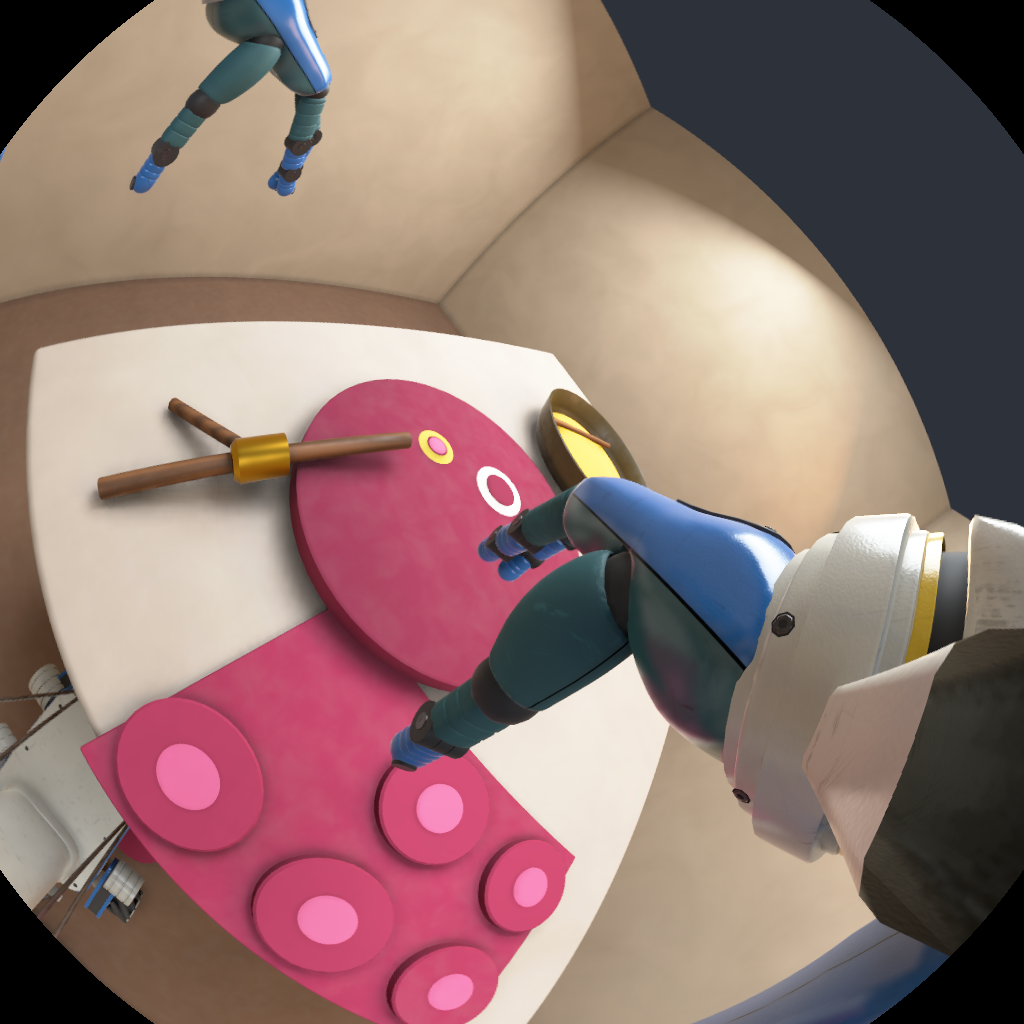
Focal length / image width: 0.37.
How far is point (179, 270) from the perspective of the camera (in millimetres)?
1038

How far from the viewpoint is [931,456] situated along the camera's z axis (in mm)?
1282

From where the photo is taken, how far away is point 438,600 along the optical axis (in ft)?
1.611

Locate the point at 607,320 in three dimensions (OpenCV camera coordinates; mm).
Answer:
(624, -1252, 2190)

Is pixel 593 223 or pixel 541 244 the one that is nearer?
pixel 593 223

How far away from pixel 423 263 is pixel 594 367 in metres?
1.430

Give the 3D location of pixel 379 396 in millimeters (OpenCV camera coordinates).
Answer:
(-232, -203, 611)

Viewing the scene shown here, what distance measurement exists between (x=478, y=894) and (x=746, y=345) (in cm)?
256.8

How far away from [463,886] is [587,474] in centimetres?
97.8

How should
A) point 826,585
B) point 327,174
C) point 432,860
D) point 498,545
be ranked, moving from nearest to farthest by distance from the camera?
point 826,585
point 498,545
point 432,860
point 327,174

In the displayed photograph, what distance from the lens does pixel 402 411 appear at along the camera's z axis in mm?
636

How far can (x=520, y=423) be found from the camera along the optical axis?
3.374 feet

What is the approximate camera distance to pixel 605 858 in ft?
1.509

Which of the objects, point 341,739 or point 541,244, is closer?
point 341,739

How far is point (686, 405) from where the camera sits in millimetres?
2112

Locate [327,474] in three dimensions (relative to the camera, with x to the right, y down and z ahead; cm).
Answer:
(-24.6, -5.0, 46.0)

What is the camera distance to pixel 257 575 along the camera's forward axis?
14.59 inches

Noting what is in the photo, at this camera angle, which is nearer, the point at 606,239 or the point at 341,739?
the point at 341,739

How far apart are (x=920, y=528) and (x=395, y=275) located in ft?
13.079

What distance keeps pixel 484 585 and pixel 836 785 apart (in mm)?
565

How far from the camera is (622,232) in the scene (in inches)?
75.89

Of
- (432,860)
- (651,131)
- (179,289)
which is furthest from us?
(651,131)

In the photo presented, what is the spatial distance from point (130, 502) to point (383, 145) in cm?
202.0
